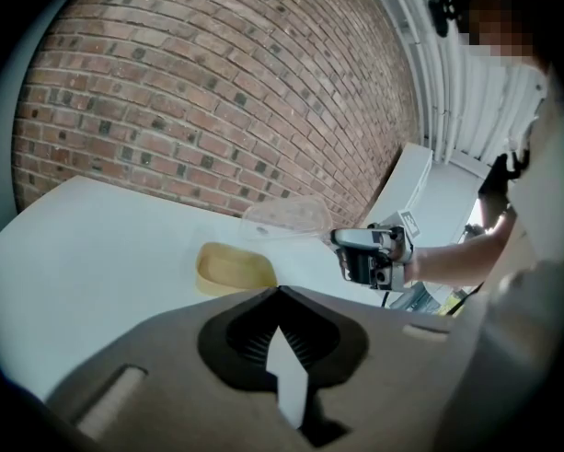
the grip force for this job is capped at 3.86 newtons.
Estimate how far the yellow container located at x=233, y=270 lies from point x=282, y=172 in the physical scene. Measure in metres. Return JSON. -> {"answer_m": 0.454}
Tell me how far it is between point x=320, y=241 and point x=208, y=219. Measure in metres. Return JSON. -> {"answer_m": 0.702}
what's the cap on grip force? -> the grip force is capped at 3.86 newtons.
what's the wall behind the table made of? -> brick
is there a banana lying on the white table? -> no, there's no banana on the table.
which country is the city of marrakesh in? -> marrakesh is in morocco.
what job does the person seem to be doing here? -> taking off or putting on a container's lid
